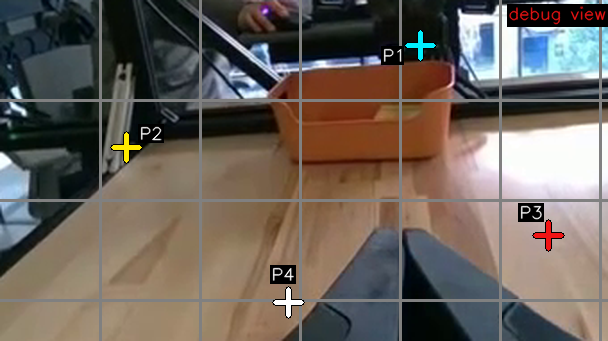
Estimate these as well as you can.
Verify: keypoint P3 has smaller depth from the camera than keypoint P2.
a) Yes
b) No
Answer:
a
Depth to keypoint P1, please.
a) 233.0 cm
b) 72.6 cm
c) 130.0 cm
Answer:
b
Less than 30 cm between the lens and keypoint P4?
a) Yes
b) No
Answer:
b
